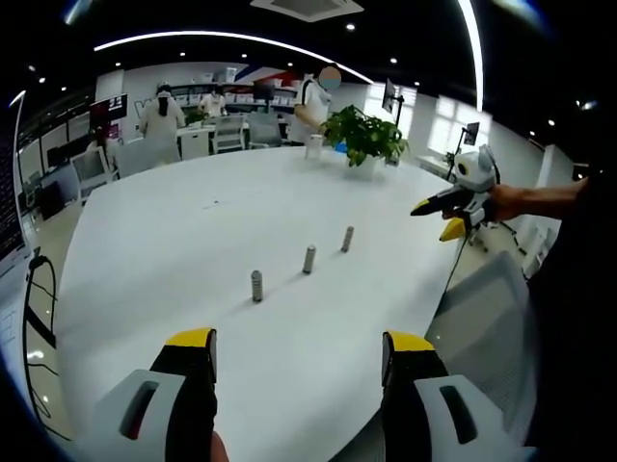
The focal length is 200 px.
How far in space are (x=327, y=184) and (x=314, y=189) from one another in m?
0.09

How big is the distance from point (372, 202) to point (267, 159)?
610 mm

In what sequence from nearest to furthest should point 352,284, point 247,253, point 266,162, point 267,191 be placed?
point 352,284 → point 247,253 → point 267,191 → point 266,162

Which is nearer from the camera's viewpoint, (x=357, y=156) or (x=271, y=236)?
(x=271, y=236)

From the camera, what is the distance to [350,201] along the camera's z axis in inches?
25.65

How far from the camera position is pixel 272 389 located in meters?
0.19

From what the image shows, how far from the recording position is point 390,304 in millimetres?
315

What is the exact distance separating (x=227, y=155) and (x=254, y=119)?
4.492 ft

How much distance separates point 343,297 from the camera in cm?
32.0

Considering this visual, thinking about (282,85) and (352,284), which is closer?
(352,284)

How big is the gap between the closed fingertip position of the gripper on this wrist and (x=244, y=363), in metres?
0.15

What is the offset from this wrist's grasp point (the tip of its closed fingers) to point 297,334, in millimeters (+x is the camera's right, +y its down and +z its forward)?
(-12, 71, 141)

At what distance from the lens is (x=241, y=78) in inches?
168.82

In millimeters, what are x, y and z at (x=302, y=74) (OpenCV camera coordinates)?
(-41, -5167, 4835)

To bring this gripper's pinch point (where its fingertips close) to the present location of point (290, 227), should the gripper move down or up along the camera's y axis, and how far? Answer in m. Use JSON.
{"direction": "up", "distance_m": 0.086}

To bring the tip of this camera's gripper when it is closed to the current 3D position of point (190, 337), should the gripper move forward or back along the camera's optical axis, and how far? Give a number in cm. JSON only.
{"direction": "back", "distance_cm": 3.5}

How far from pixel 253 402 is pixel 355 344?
0.515 feet

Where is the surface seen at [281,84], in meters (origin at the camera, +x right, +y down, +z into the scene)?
(-0.677, -4.675, 4.796)

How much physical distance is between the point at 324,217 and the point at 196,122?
347.8 cm

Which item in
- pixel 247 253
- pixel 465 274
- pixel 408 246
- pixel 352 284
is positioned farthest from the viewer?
pixel 465 274

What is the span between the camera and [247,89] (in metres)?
4.52

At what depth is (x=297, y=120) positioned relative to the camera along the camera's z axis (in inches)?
61.23

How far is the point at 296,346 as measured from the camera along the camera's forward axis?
0.789 feet

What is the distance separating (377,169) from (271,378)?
1.22 meters

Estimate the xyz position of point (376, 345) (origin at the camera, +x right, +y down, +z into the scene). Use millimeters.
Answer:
(104, 152, 251)

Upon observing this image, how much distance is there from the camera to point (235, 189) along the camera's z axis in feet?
2.04
